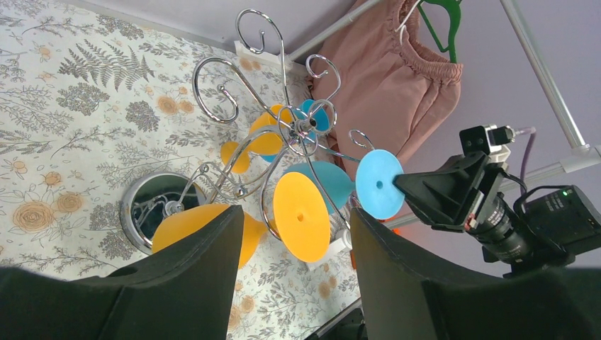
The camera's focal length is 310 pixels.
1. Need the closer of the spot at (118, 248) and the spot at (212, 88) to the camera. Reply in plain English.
That would be the spot at (118, 248).
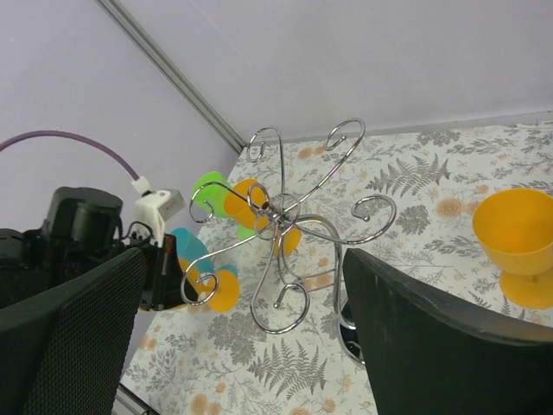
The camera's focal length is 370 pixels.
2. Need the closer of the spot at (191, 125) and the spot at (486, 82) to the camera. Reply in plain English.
That would be the spot at (486, 82).
